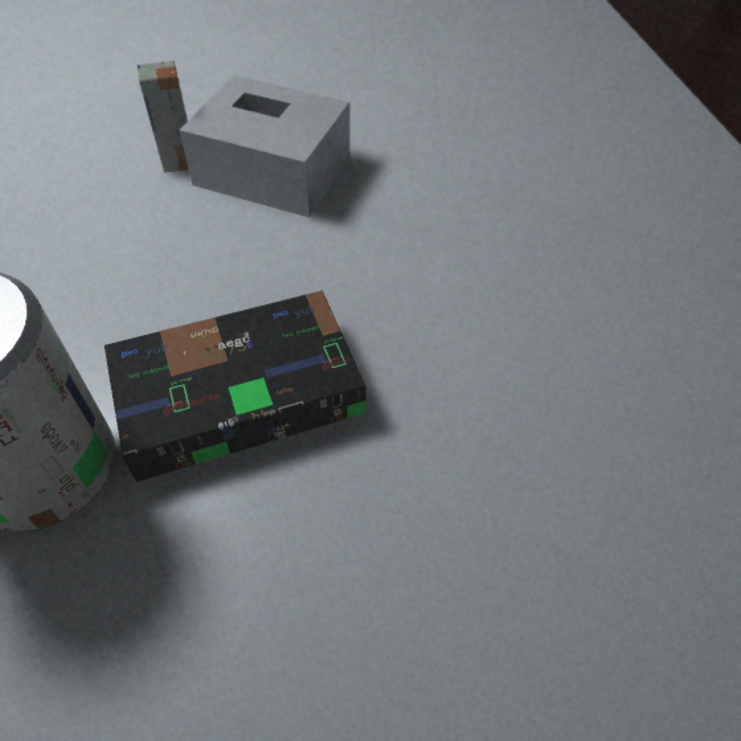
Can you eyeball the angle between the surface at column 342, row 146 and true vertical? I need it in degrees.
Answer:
0°
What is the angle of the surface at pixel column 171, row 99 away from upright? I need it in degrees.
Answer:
0°
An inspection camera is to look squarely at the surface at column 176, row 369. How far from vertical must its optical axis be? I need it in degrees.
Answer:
0°
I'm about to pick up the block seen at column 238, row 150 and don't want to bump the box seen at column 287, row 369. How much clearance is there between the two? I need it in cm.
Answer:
10 centimeters
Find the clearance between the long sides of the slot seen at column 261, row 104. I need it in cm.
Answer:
2 centimeters
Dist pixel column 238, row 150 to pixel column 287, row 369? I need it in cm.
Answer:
18 centimeters
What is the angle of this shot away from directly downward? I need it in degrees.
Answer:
37°
